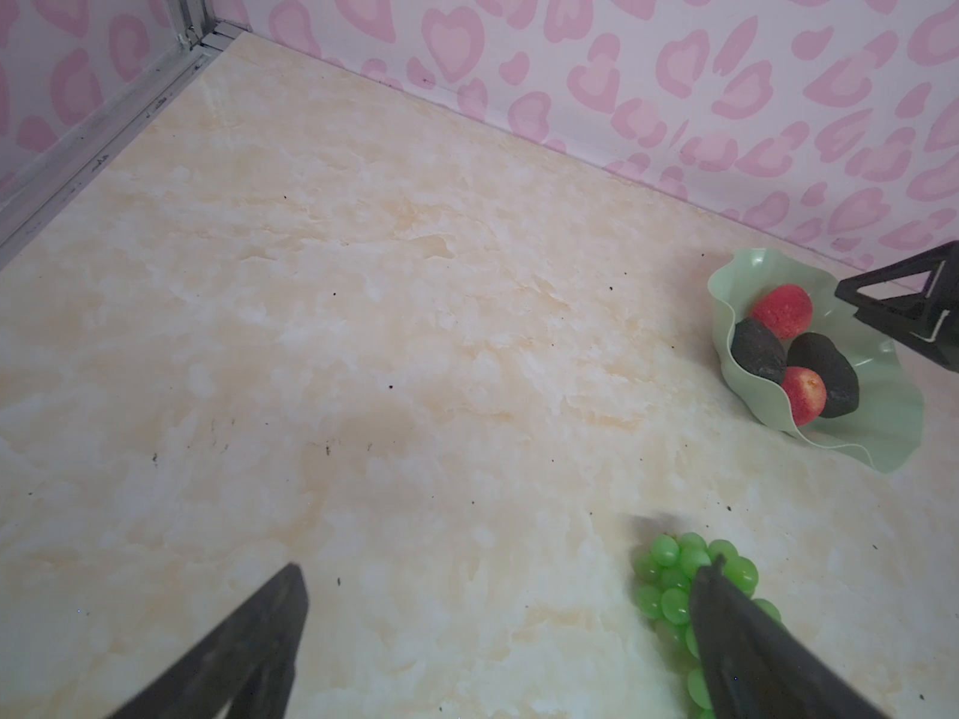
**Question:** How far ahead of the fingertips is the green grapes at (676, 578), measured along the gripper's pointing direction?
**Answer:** Roughly 114 mm.

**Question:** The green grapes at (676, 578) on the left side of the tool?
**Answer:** No.

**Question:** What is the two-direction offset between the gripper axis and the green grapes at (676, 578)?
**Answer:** Right by 121 mm, down by 153 mm.

